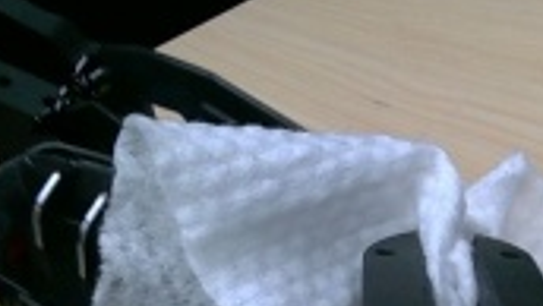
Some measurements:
Operator: Give me the range from the camera to the wipe at (244,276). Answer in m. Round it. Tell me briefly.
Robot: Maybe 0.11 m.
Operator: Next: the spot at (102,140) or the spot at (314,20), which is closer to the camera? Tell me briefly.
Robot: Closer: the spot at (102,140)
Operator: Which has the larger distance to the camera, the spot at (263,52) or the spot at (26,121)? Answer in a sentence.
Robot: I'd go with the spot at (263,52).
Operator: How far does the spot at (36,70) lie from the point of view of this shot, in m? Round it. Answer in a sentence.
Robot: That's 0.17 m.
Operator: 0.2 m: is the spot at (478,1) farther than that from the camera?
Robot: yes
Operator: What's the distance from my viewpoint to the spot at (418,231), in m? Round it. Tell me briefly.
Robot: 0.12 m, roughly.
Operator: I'd like to know the distance between the wipe at (244,276) and the spot at (314,20). Answer in m. Round it. Tell me briefly.
Robot: Approximately 0.41 m.
Operator: Distance of the spot at (26,121) relative to the spot at (478,1), in m? Round it. Tell me briefly.
Robot: ~0.35 m
